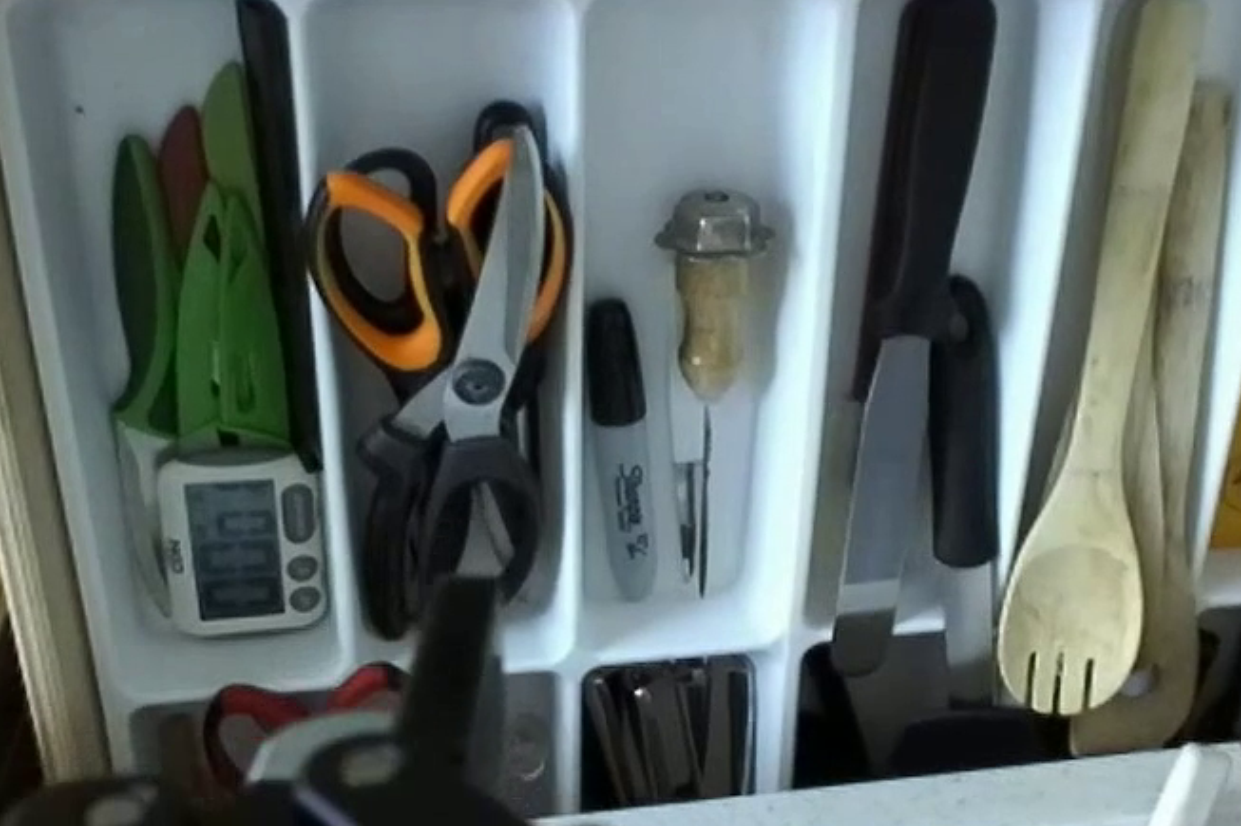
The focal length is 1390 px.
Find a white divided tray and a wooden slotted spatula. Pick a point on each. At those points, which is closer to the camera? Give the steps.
White divided tray: at (698, 73), depth ≈ 51.1 cm
Wooden slotted spatula: at (1069, 623), depth ≈ 60.0 cm
Compare the depths: 51.1 < 60.0
Closer to the camera: white divided tray
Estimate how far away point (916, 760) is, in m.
0.62
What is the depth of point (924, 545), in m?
0.60
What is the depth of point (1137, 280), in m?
0.56
